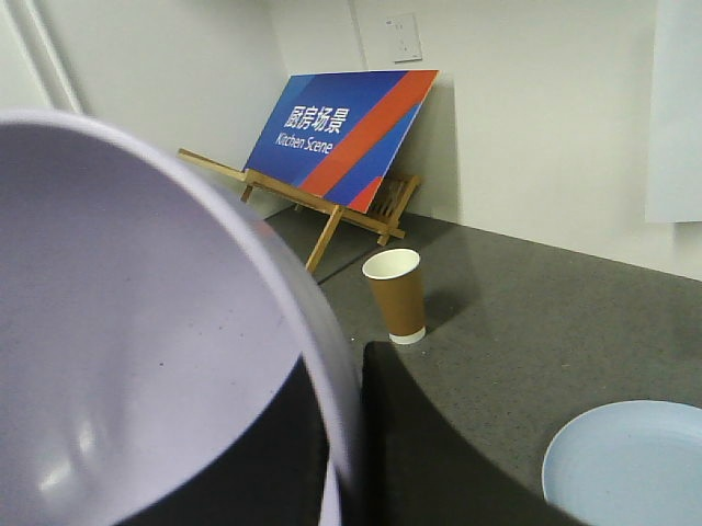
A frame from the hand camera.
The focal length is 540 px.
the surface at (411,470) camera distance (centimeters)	7.1
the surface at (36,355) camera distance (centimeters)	16.5
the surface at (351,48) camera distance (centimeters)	123.4
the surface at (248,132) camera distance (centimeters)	147.1
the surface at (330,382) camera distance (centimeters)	9.5
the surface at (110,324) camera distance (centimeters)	16.8
